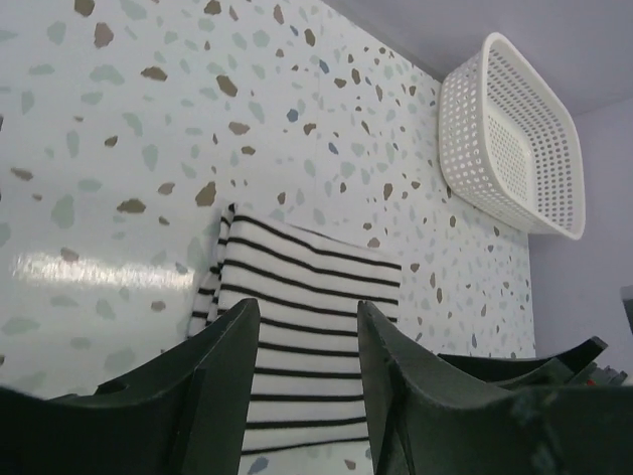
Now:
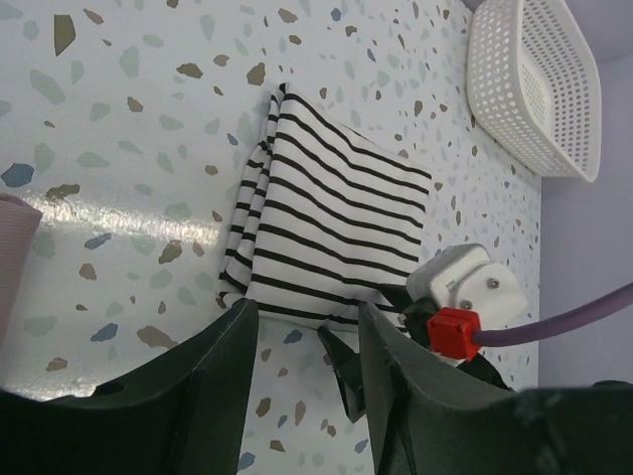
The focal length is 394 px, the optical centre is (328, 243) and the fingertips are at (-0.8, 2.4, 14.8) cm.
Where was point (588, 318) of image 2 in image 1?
out of view
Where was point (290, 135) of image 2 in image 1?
[239, 260]
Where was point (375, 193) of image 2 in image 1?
[342, 295]
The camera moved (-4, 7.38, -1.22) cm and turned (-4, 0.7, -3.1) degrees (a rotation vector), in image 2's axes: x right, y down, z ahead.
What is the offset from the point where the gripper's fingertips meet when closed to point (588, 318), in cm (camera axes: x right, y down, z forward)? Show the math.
Match in image 1: out of view, so can't triangulate
Depth: about 15.1 cm
Right of the camera = (x - centre x) * depth / focal length = (588 - 328) * 15.1 / 394 = 10.0 cm
Down from the camera = (y - centre y) * depth / focal length = (318 - 243) * 15.1 / 394 = 2.9 cm
From the fingertips = (right, down, depth) - fingertips = (10.0, 2.9, 15.1) - (-0.8, 2.4, 14.8) = (10.8, 0.5, 0.3) cm
Between the fingers? no
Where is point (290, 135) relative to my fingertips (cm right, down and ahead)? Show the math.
Match in image 1: (239, 260)
Lens distortion: small
Corrected for the turn = (239, 260) rotated by (4, -0.7, 3.1) degrees = (234, 228)
Disparity in y = 228 - 135 = 93 px
Pixels from centre = 228 - 243 = -15 px
Depth = (focal length * move down - pixels from centre * move ahead) / disparity = (394 * 7.38 - (-15) * (-1.22)) / 93 = (2907.72 - 18.3) / 93 = 2889.42 / 93 = 31.1 cm
Right of the camera = (x - centre x) * depth / focal length = (290 - 328) * 31.1 / 394 = -3.0 cm
Down from the camera = (y - centre y) * depth / focal length = (135 - 243) * 31.1 / 394 = -8.5 cm
From the fingertips = (right, down, depth) - fingertips = (-3.0, -8.5, 31.1) - (-0.8, 2.4, 14.8) = (-2.2, -10.9, 16.3) cm
Between the fingers? no
